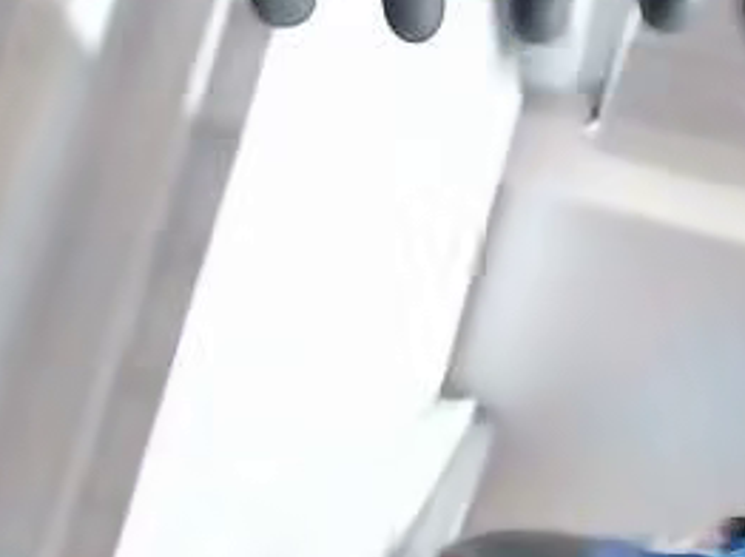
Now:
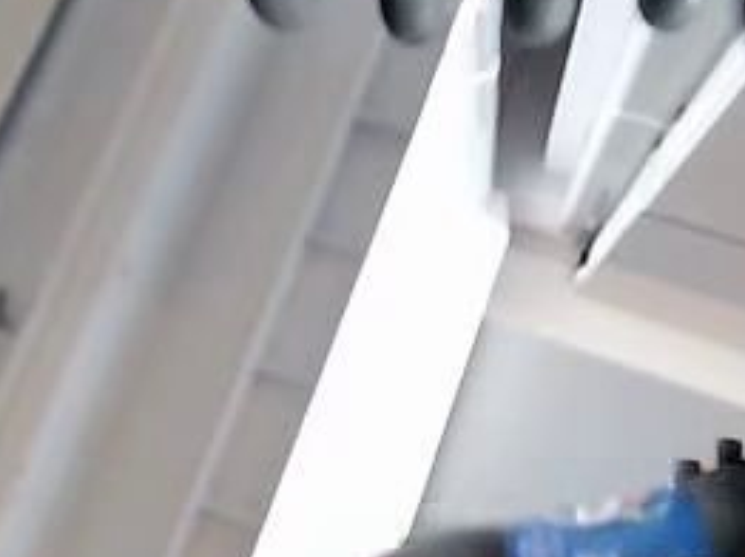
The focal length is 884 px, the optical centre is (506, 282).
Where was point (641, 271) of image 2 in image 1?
[655, 121]
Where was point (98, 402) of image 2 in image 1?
[63, 164]
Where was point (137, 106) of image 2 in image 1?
out of view
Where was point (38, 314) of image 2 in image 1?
[0, 86]
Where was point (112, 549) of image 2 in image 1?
[86, 284]
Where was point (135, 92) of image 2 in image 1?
out of view
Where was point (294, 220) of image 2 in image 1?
out of view
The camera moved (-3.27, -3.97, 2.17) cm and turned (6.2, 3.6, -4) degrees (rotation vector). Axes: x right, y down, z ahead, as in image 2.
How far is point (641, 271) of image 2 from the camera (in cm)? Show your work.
Match in image 1: (655, 121)
Lens distortion: small
With the camera's turn undone = (655, 121) rotated by (-6.2, -3.6, 4) degrees = (604, 228)
Shift in y = 228 - 271 = -43 px
Pixels from centre = 228 - 282 = -54 px
Depth = (focal length * move down - pixels from centre * move ahead) / shift = (884 * (-3.97) - (-54) * 2.17) / (-43) = (-3509.48 - (-117.18)) / (-43) = -3392.3 / (-43) = 78.9 cm
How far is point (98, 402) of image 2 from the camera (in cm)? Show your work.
Match in image 1: (63, 164)
Lens distortion: small
With the camera's turn undone = (63, 164) rotated by (-6.2, -3.6, 4) degrees = (3, 225)
Shift in y = 225 - 402 = -177 px
Pixels from centre = 225 - 282 = -57 px
Depth = (focal length * move down - pixels from centre * move ahead) / shift = (884 * (-3.97) - (-57) * 2.17) / (-177) = (-3509.48 - (-123.69)) / (-177) = -3385.79 / (-177) = 19.1 cm
